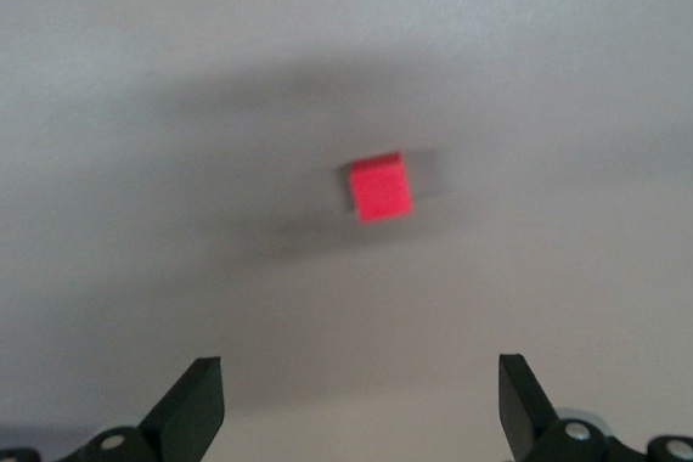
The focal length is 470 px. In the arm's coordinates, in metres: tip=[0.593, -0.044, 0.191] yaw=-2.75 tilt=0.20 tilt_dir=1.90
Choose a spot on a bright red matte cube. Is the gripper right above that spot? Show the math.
Bright red matte cube: pixel (377, 179)
Where the gripper would land: (375, 206)
Gap right in the image ~ 0.002 m
Gap up in the image ~ 0.020 m
Image right, in the arm's axes = (cos(yaw), sin(yaw)) = (cos(-2.75), sin(-2.75)) = (-0.924, -0.382)
Image up, in the arm's axes = (-sin(yaw), cos(yaw)) = (0.382, -0.924)
Move = gap right * image right + gap up * image up = 0.002 * (-0.924, -0.382) + 0.020 * (0.382, -0.924) = (0.006, -0.019) m
New position = tip + move = (0.593, -0.044) + (0.006, -0.019) = (0.599, -0.063) m
Length of the move = sqrt(0.006**2 + (-0.019)**2) = 0.01992 m
Lined up (within 0.02 m)? 0.01992 < 0.02, so yes
